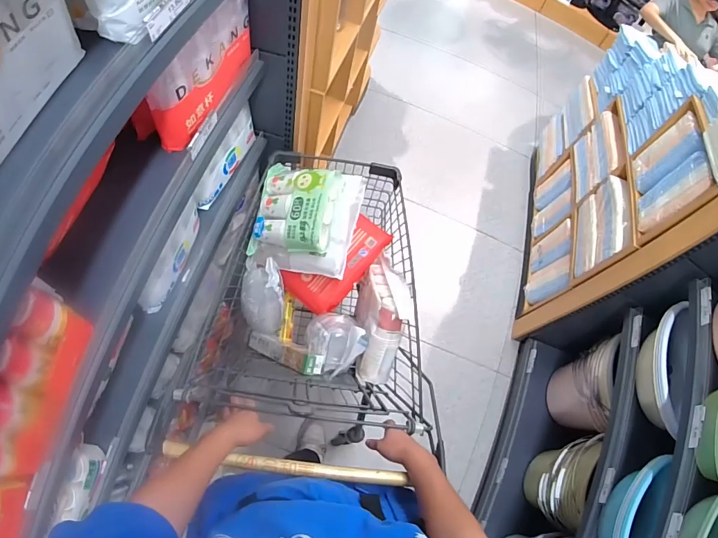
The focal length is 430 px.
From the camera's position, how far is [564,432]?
163.3cm

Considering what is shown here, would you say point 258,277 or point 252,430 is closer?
point 252,430

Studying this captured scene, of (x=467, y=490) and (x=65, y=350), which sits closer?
(x=65, y=350)

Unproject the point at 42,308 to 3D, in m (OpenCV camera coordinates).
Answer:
(-0.407, 0.044, 0.443)

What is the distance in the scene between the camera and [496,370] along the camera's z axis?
1.834m

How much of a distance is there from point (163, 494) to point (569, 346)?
161.7 cm

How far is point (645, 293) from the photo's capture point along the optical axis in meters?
1.144

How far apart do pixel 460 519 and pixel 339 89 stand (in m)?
1.420

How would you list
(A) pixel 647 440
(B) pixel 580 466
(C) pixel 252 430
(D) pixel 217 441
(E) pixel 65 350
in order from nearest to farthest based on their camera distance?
(E) pixel 65 350, (D) pixel 217 441, (C) pixel 252 430, (A) pixel 647 440, (B) pixel 580 466

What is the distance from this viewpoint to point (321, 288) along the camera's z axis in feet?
3.788

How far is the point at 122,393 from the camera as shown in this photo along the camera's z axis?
0.844m

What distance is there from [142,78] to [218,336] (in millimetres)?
1075

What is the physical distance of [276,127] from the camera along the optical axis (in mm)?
1135

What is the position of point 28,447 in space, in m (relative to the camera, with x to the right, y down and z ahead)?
(-0.478, 0.259, 0.448)

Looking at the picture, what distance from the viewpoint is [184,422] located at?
1.250 meters

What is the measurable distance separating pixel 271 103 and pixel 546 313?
1292 millimetres

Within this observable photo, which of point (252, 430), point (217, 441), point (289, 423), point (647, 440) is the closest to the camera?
point (217, 441)

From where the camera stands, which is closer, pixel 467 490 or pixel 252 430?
pixel 252 430

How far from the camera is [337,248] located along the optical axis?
1115mm

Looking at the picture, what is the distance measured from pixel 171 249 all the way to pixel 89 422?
0.465 m

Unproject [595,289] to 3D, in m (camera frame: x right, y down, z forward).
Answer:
(0.820, 0.050, 1.308)

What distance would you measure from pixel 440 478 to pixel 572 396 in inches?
45.44

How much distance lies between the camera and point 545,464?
1.379 m
